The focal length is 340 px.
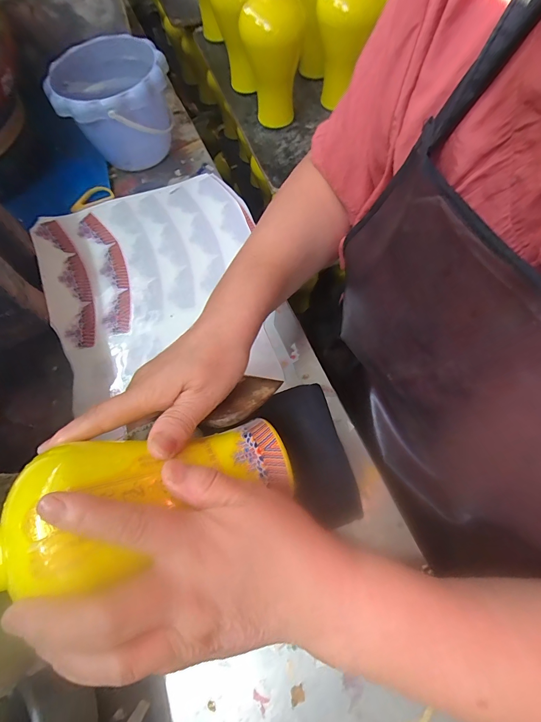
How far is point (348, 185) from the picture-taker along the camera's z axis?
0.991 feet

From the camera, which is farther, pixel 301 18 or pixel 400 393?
pixel 301 18

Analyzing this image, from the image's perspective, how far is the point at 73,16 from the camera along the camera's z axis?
535 mm

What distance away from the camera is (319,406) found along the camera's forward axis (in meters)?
0.309

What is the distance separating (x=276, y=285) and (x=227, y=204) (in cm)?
25.9

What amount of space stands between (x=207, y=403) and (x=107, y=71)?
0.555m

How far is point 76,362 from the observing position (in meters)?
0.395

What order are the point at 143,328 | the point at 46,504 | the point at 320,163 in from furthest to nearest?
the point at 143,328 > the point at 320,163 > the point at 46,504

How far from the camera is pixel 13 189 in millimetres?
515

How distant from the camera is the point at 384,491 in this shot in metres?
0.324

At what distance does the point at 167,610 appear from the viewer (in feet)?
0.557

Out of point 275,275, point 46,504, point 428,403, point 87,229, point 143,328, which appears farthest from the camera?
point 87,229

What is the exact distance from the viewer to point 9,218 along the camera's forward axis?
392 millimetres

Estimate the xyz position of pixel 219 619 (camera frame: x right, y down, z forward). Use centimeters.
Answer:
(-2.7, 13.7, 17.9)

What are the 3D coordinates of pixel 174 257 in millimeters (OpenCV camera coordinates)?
(-128, -137, 449)

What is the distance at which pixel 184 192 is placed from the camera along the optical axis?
0.503 meters

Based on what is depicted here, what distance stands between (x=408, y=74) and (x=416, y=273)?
0.381 feet

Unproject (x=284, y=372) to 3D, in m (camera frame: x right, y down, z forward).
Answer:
(0.015, 0.013, 0.379)

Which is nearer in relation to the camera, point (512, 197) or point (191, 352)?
point (512, 197)

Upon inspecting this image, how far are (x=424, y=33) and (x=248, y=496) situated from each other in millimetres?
276

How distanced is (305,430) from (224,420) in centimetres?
8.5

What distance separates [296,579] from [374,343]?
0.168 metres

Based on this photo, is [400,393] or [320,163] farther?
[320,163]
